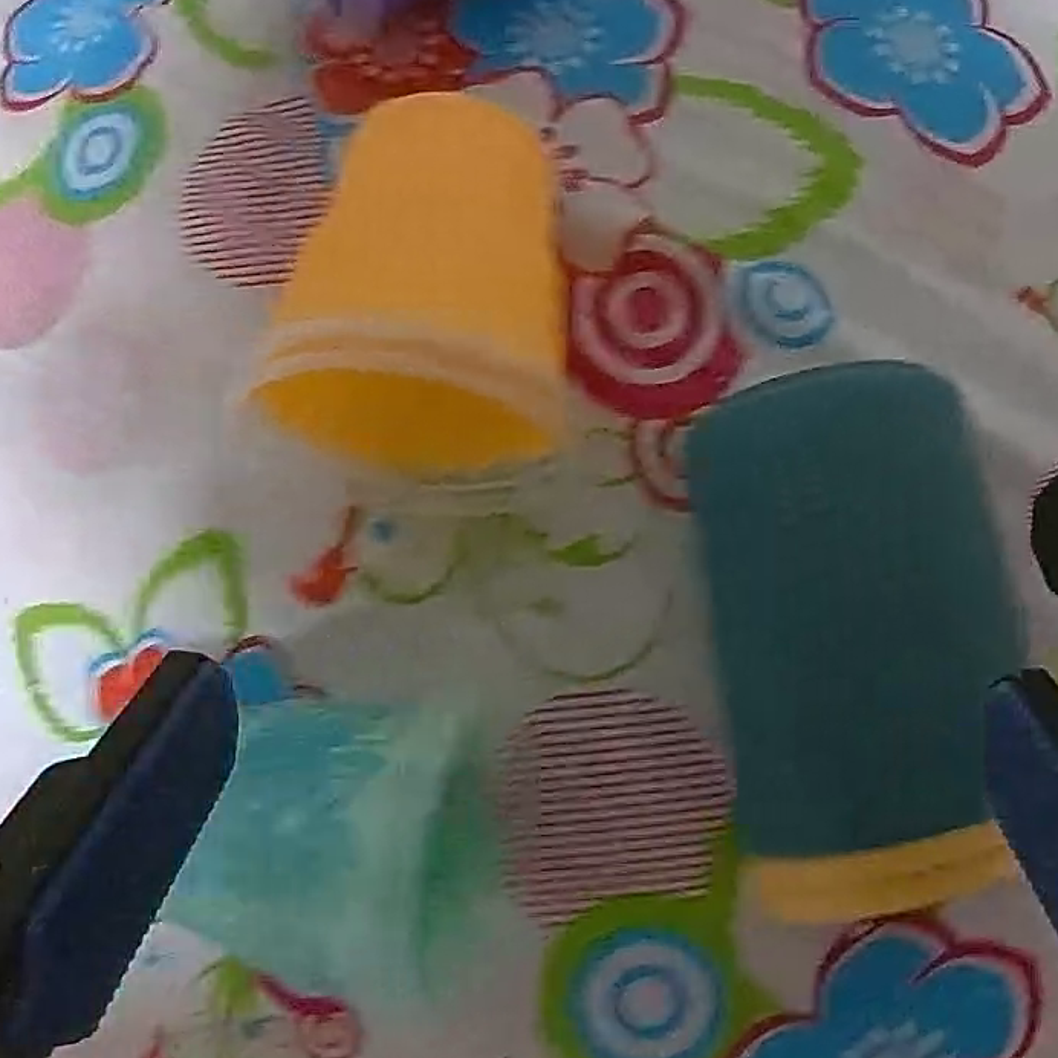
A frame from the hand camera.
To grasp the orange cup, the gripper must open about 58 mm.
In the real world, the longest dimension of the orange cup is about 92 mm.
